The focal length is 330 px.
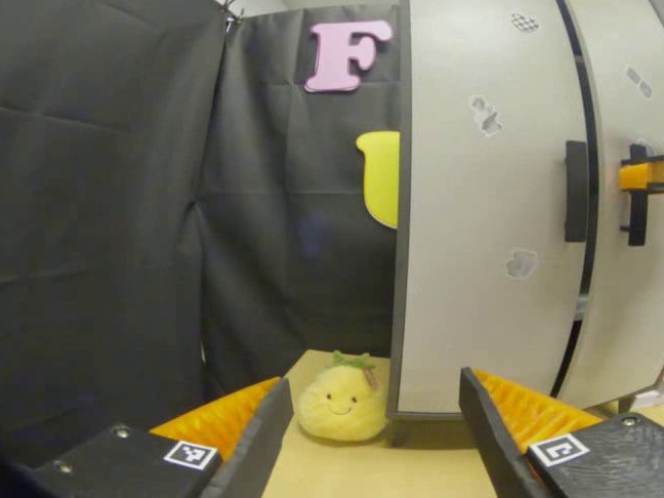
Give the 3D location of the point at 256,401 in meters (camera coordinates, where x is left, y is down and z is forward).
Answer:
(0.035, 0.077, 0.129)

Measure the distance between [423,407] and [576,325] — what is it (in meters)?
0.281

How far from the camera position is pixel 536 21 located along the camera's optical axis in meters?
0.299

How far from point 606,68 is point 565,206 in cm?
24.6

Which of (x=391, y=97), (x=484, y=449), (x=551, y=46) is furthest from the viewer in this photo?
(x=391, y=97)

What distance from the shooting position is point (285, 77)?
890 millimetres

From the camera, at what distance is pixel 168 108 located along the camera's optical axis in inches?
30.92

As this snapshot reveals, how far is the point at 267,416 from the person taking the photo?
0.118 meters

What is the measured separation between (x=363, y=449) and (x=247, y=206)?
782 millimetres

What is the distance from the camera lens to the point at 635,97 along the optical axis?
0.257m

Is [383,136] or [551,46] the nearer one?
[551,46]

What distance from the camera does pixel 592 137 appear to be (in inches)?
12.41

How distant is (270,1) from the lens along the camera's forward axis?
65.26 inches

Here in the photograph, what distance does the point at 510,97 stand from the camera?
0.344m

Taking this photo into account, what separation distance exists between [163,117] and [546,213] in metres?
0.946

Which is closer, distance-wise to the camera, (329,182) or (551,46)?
(551,46)

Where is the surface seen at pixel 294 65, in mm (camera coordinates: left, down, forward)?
(136, -651, 881)

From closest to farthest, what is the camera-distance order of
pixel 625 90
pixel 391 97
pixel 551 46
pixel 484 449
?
pixel 484 449, pixel 625 90, pixel 551 46, pixel 391 97

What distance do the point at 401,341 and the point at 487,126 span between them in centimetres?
36.3

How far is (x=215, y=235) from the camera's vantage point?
3.194 ft

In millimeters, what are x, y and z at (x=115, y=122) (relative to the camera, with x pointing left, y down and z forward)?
(553, -331, 626)

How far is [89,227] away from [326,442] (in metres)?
0.724

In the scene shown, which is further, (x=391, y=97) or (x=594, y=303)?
(x=391, y=97)
